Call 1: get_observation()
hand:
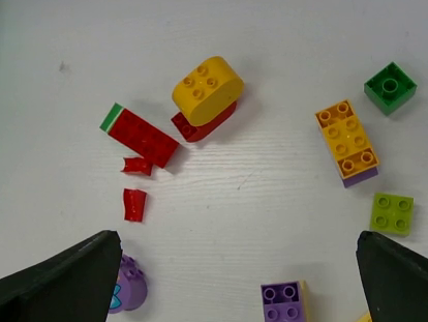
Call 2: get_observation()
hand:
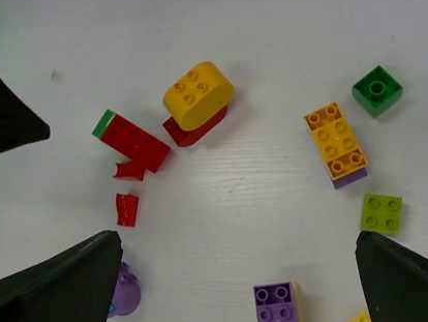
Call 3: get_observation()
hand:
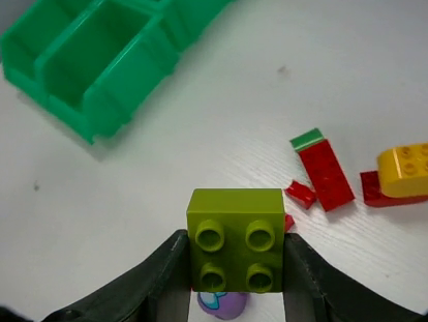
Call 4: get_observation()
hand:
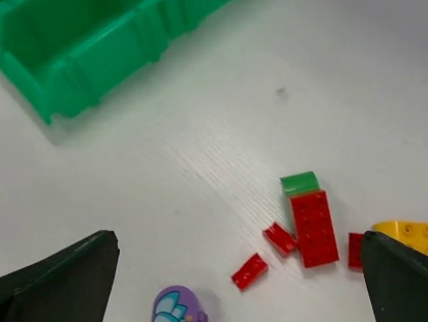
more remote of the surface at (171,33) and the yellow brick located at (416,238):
surface at (171,33)
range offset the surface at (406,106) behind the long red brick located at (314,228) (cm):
9
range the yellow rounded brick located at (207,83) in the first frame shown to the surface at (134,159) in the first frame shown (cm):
12
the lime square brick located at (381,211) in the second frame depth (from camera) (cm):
33
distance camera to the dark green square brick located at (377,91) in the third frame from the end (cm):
36
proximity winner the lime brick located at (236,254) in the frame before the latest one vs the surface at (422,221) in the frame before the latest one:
lime brick located at (236,254) in the frame before the latest one
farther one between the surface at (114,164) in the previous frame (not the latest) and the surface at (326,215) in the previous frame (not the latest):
surface at (114,164) in the previous frame (not the latest)
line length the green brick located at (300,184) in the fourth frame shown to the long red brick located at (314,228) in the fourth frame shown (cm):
4
